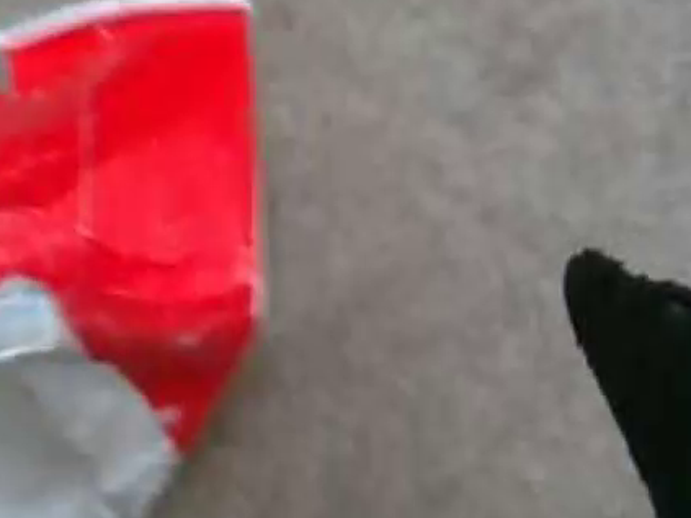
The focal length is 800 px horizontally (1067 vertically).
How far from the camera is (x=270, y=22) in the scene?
217 millimetres

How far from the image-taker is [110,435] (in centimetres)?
15.3

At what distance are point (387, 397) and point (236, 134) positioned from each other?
0.060 metres

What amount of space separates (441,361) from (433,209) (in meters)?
0.030

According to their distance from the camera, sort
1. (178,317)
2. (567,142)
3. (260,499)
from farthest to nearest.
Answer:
(567,142) → (260,499) → (178,317)

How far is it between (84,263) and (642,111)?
0.159 meters

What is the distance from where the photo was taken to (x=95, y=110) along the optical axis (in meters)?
0.166

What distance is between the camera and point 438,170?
21.6cm

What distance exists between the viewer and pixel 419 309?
0.204m

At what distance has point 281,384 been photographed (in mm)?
190

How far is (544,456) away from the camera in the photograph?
0.201 meters

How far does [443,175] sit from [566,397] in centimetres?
5.1

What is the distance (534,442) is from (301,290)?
0.061 metres

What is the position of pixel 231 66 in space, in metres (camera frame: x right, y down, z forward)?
(-0.027, -0.034, 0.183)

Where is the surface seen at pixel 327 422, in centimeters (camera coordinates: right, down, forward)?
(-0.5, 2.9, 19.0)

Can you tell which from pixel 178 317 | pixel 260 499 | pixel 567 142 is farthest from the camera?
pixel 567 142

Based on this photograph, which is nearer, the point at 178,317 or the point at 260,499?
the point at 178,317

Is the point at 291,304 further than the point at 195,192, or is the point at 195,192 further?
the point at 291,304

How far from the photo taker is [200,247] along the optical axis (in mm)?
158

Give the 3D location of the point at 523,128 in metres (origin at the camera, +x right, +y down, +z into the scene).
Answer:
(0.045, -0.026, 0.225)

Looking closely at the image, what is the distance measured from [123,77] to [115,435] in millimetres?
60

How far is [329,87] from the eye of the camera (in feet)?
0.707

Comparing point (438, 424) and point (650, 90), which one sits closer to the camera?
point (438, 424)
